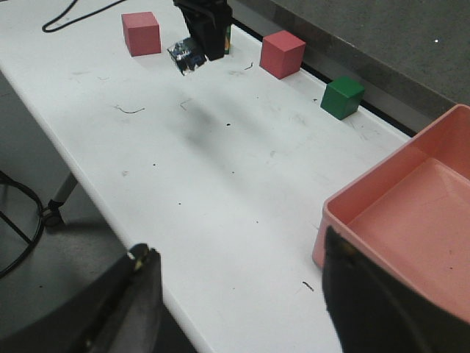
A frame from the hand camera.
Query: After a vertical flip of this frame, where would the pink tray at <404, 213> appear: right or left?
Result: right
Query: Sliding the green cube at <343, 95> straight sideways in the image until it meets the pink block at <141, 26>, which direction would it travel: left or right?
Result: left
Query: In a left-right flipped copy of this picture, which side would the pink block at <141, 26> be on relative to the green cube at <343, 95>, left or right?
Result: right
